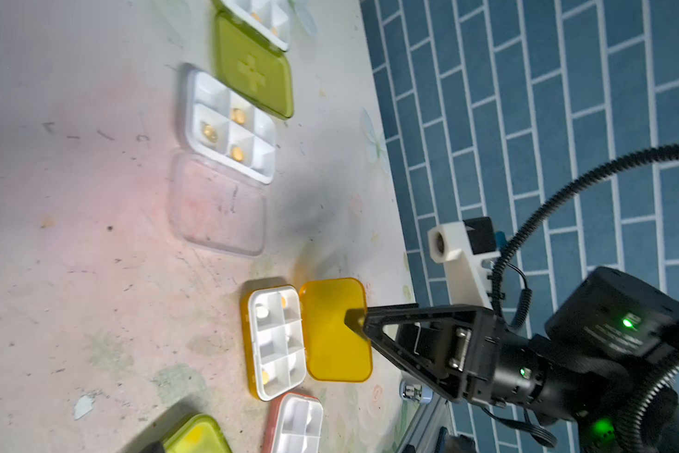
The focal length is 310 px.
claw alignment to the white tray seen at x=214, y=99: left 3.1 inches, then up 3.4 inches
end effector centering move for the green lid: left 2.1 inches, then up 4.5 inches
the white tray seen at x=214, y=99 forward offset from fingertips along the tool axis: 9.6 inches
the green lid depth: 12.3 inches
